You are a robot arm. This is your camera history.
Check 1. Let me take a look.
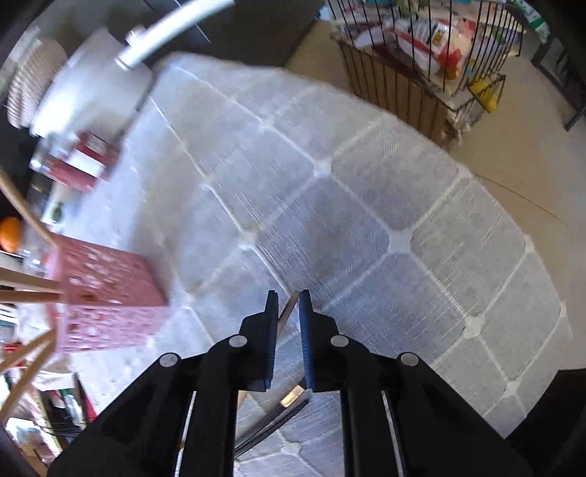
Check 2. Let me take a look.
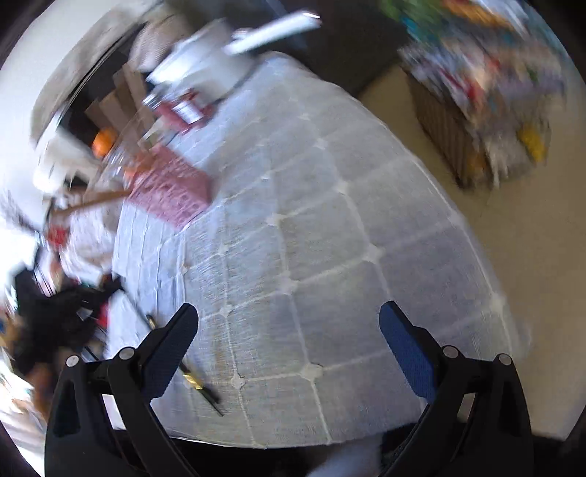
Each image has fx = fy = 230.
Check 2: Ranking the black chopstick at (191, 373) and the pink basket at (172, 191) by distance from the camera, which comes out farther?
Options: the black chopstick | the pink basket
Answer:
the pink basket
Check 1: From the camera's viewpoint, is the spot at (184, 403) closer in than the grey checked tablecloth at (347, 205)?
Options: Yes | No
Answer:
Yes
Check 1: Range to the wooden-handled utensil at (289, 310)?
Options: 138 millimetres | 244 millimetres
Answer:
138 millimetres
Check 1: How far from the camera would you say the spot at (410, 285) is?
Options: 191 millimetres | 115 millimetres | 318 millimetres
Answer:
115 millimetres
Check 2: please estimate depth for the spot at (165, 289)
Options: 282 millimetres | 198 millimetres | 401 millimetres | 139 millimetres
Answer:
282 millimetres
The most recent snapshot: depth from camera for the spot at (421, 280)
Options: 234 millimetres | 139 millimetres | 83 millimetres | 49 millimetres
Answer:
139 millimetres
